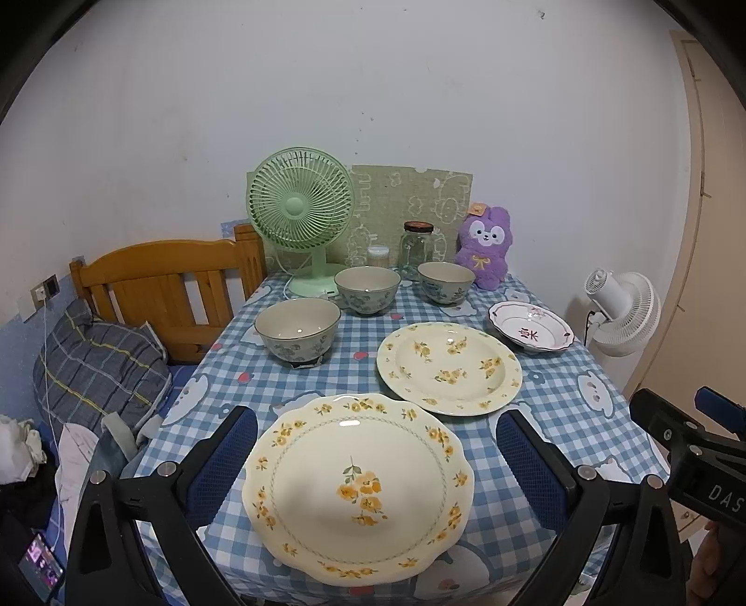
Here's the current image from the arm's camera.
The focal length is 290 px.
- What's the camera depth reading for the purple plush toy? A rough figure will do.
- around 65 cm
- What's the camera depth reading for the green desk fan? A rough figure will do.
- around 47 cm
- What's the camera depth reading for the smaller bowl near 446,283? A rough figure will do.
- around 54 cm
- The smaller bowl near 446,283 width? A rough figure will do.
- around 10 cm
